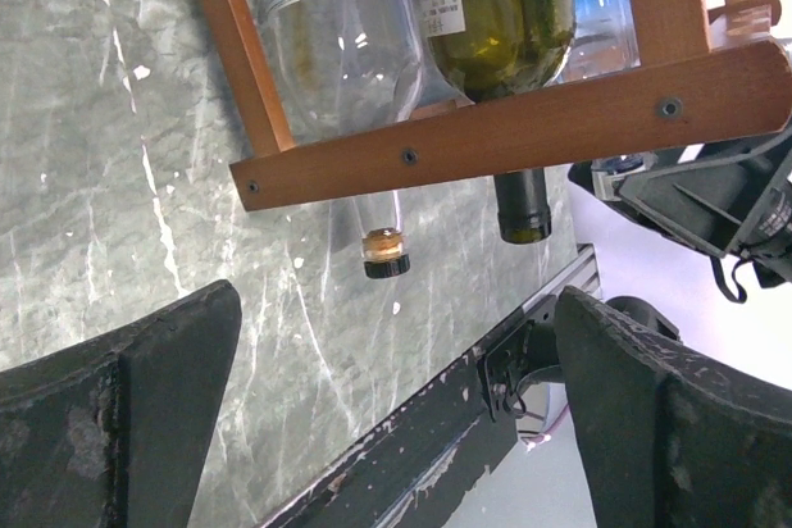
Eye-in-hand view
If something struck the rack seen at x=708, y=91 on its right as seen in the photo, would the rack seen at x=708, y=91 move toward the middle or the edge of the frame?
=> The middle.
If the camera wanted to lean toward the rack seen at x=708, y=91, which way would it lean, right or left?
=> Right.
